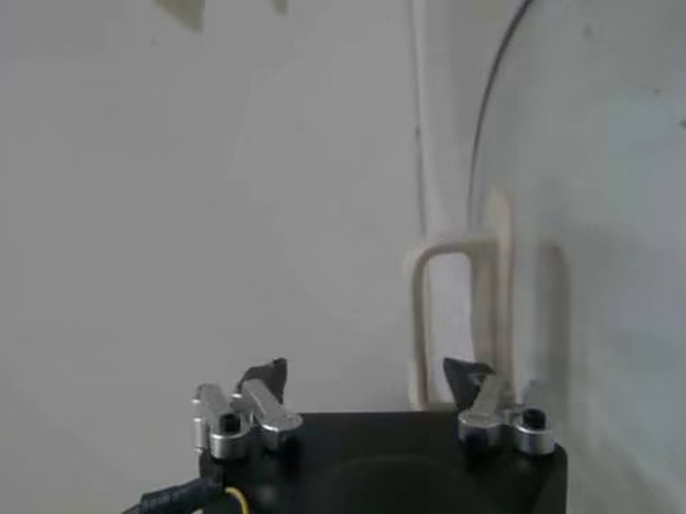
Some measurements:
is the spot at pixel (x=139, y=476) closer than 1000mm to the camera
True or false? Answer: True
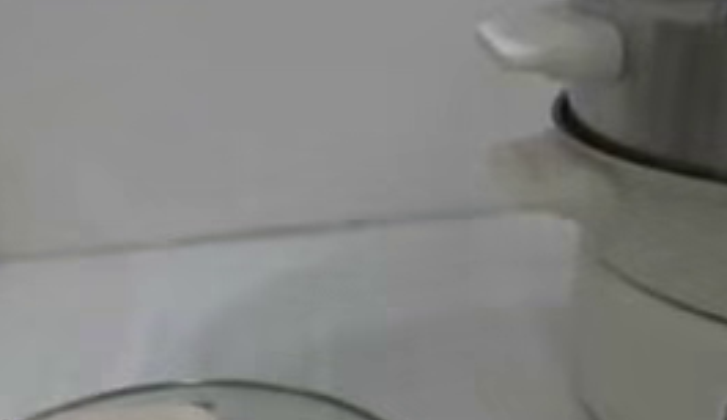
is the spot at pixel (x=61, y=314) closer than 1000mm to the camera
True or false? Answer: True
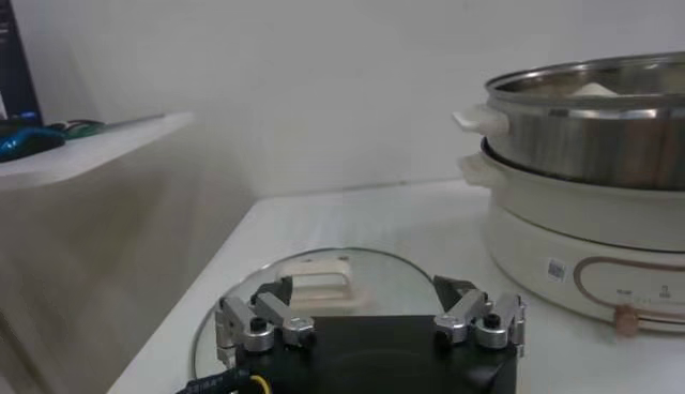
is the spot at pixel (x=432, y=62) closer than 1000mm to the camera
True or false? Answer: True
